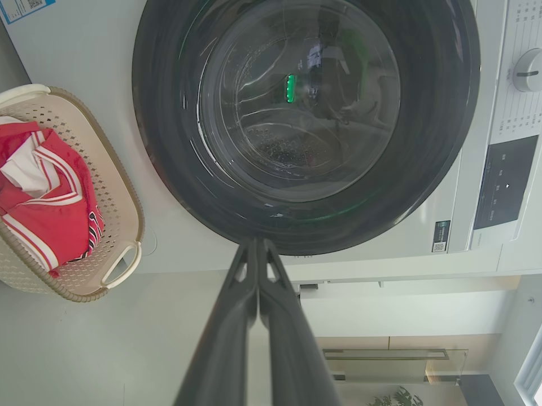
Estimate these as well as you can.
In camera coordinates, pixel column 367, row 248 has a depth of 0.548 m.
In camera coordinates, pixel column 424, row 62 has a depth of 0.368 m.
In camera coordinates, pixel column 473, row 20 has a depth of 0.329 m.
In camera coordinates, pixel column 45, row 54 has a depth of 0.411 m.
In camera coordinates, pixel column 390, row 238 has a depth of 0.531 m.
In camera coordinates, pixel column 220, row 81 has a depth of 0.459 m.
